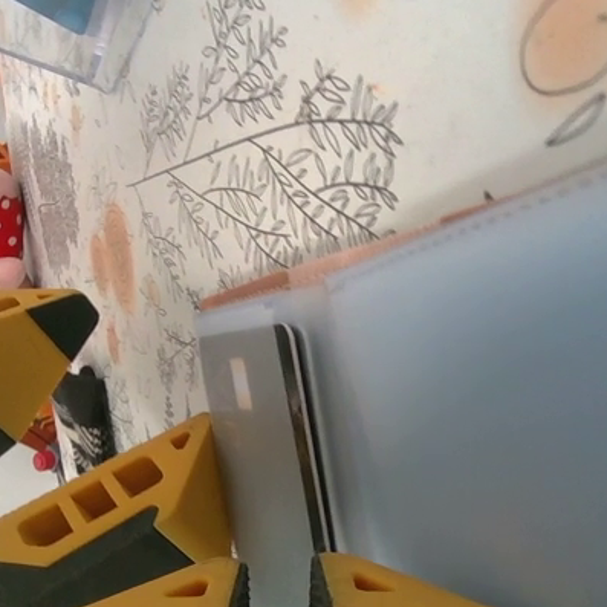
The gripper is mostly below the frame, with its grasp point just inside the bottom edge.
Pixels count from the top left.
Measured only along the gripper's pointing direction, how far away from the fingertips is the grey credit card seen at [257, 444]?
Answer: Close to 1.5 inches.
